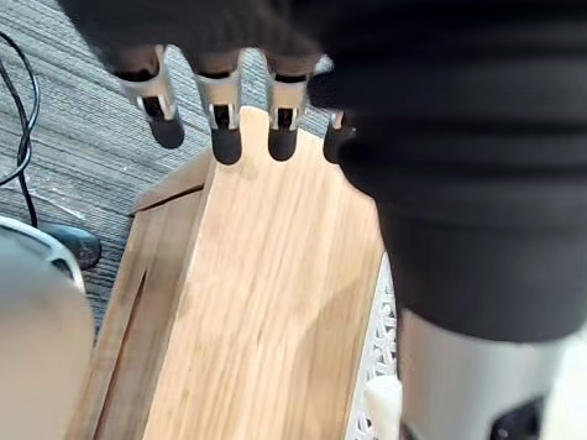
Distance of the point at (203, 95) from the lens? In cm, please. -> Looks like 14.9 cm.
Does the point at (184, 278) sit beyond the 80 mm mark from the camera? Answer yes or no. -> Yes
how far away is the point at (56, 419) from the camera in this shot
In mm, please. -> About 123 mm from the camera.
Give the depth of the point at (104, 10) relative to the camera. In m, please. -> I'd estimate 0.076 m.
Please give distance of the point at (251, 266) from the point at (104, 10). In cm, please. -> Roughly 14.9 cm in a straight line.
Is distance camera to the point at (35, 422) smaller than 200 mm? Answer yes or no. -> Yes
